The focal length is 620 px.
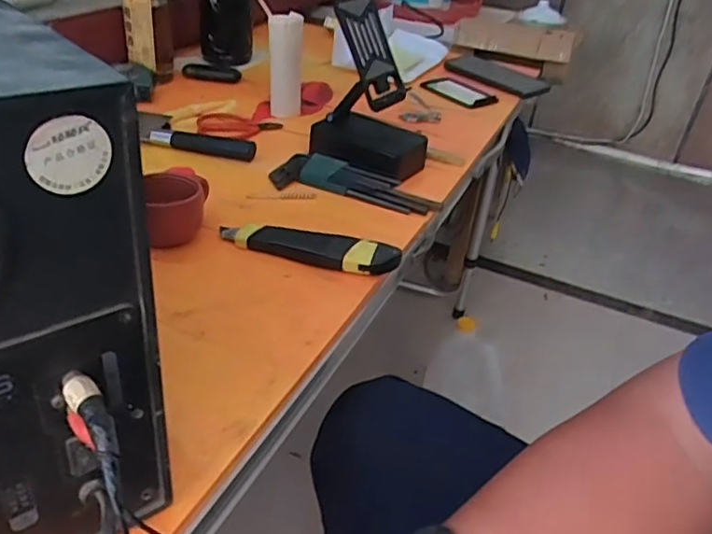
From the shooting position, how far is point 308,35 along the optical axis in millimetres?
1067

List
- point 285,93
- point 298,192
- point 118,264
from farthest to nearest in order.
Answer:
point 285,93 → point 298,192 → point 118,264

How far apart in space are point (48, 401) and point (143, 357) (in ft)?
0.131

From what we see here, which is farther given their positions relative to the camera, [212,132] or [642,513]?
[212,132]

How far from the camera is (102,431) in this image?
225 mm

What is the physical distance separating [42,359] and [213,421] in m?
0.160

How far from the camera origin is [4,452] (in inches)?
9.30

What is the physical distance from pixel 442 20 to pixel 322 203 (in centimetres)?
78.6

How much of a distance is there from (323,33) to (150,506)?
92.0 cm

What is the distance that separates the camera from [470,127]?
831 millimetres

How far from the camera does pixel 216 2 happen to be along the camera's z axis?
93.0 centimetres

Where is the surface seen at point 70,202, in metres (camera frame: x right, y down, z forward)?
(-0.099, -0.022, 0.211)

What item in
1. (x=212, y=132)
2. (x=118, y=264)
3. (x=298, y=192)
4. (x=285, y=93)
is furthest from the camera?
(x=285, y=93)

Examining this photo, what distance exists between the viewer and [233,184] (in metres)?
0.667

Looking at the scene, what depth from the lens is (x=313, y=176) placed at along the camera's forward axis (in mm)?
656

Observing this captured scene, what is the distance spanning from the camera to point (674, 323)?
51.52 inches

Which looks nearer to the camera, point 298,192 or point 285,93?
point 298,192

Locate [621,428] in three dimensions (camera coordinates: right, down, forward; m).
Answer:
(0.131, 0.080, 0.310)

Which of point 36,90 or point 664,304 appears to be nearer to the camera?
point 36,90

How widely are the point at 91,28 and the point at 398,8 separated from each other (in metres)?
0.744

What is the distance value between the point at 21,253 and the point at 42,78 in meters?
0.059

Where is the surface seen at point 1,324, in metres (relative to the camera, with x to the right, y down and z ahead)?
(-0.126, 0.020, 0.216)

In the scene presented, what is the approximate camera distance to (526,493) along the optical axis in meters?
0.296
